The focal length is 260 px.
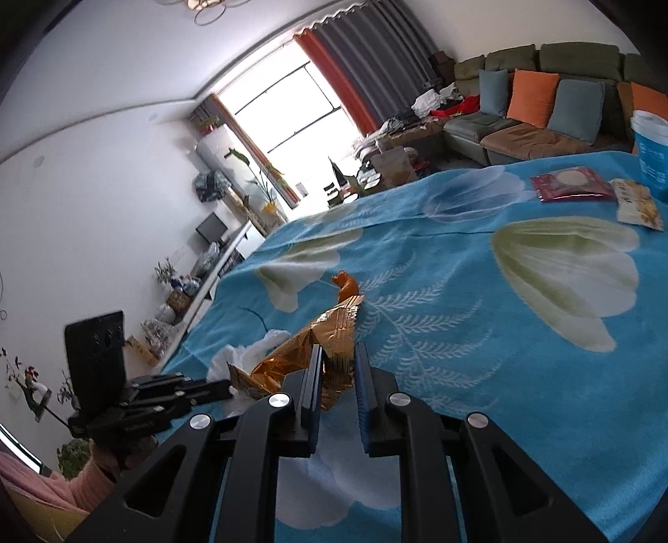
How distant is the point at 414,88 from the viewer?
8.167 feet

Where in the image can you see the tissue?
(250, 354)

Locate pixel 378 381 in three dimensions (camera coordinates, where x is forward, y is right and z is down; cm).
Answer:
(9.0, 1.6, 3.4)

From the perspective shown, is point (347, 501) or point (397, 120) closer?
point (347, 501)

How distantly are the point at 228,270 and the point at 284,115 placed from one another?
8.366 feet

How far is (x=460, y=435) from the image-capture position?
0.203ft

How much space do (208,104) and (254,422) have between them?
4.062 metres

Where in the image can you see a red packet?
(568, 183)

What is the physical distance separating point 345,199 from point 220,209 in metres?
2.399

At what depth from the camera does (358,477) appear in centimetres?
10.8

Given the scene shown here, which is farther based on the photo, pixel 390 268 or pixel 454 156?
pixel 454 156

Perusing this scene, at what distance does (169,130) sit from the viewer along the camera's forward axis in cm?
237.9

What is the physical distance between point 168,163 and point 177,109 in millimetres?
901

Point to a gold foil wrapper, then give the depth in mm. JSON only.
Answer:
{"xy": [330, 334], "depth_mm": 128}

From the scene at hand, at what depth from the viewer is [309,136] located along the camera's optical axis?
3.345 metres

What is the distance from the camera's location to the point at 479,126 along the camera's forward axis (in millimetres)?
1214

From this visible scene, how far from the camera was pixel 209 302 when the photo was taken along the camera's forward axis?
6.163 ft

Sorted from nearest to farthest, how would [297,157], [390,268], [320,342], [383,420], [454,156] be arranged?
[383,420] < [320,342] < [390,268] < [454,156] < [297,157]

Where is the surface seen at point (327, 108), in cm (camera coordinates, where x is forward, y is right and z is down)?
(302.9, -12.4, -259.3)

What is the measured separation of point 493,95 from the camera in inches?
47.12
